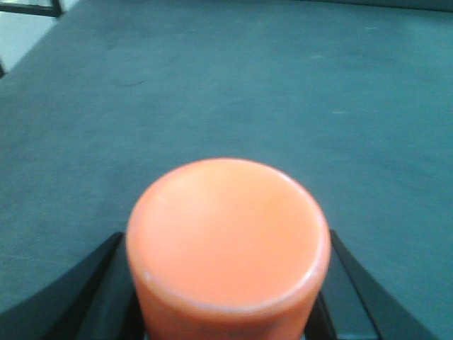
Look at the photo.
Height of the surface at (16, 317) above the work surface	0.189 m.
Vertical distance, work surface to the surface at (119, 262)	0.171 m.
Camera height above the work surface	0.258 m.
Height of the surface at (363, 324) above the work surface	0.183 m.
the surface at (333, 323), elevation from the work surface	0.182 m.
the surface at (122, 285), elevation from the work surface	0.174 m.
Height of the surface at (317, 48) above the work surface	0.000 m.
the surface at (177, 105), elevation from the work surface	0.000 m.
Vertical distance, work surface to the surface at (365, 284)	0.176 m.
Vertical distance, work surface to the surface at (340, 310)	0.181 m.
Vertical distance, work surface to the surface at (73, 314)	0.184 m.
